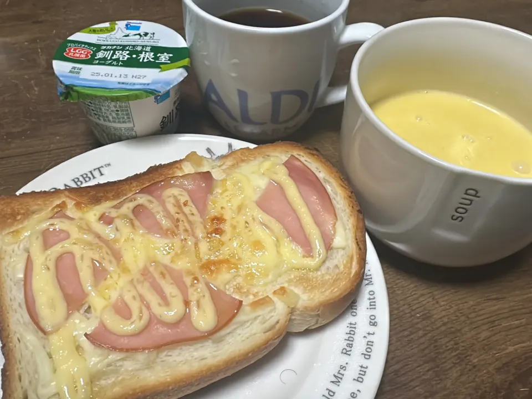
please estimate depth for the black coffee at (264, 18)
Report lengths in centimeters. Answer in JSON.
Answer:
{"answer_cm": 44.3}
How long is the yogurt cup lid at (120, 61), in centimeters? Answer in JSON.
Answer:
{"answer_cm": 7.8}
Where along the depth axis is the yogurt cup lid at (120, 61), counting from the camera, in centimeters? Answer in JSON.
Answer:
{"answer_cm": 41.7}
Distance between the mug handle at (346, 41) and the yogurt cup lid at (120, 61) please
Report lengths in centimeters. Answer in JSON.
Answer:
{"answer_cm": 13.1}
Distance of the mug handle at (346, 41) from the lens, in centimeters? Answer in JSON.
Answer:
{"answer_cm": 41.5}
